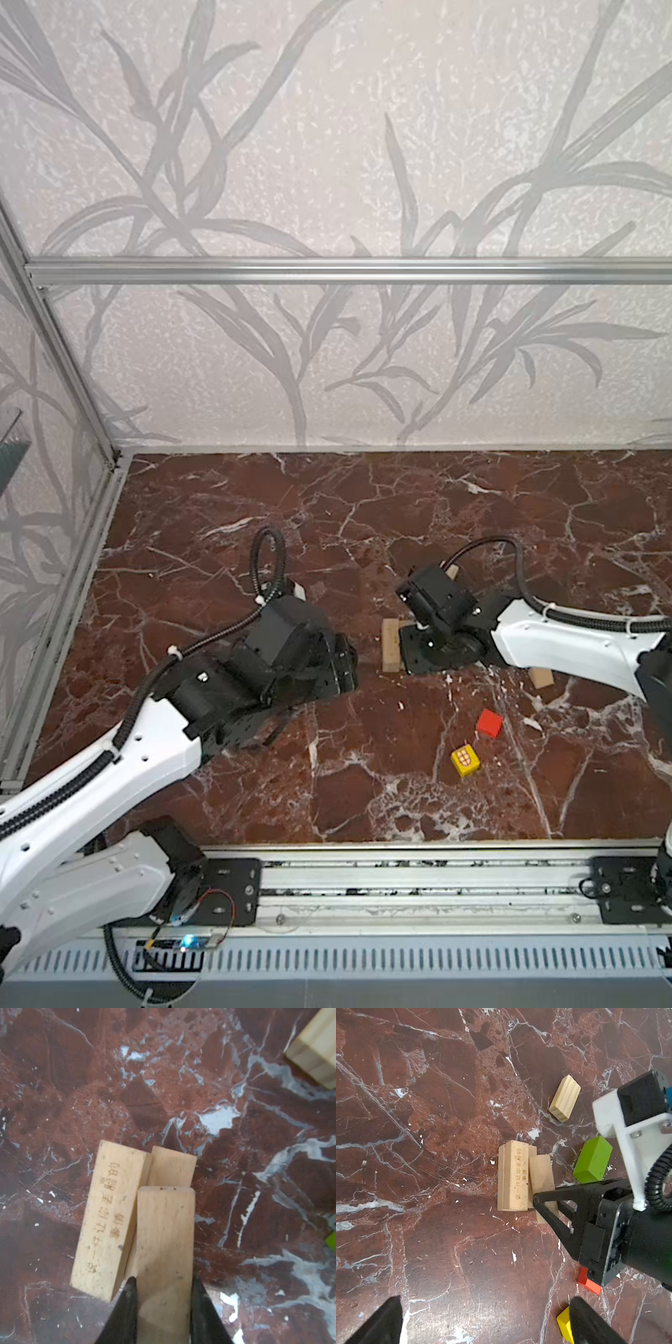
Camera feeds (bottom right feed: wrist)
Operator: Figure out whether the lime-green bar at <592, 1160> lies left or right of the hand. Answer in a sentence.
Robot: The side of the gripper that the lime-green bar at <592, 1160> is on is the right.
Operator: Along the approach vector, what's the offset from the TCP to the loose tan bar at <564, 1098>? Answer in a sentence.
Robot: The forward distance from the fingertips along the gripper's axis to the loose tan bar at <564, 1098> is 26.2 centimetres.
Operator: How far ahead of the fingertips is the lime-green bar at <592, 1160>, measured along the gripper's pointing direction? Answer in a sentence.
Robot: The approach depth from the fingertips to the lime-green bar at <592, 1160> is about 21.8 centimetres.
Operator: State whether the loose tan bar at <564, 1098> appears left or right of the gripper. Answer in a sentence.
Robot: To grasp the loose tan bar at <564, 1098>, the jaws have to slide right.
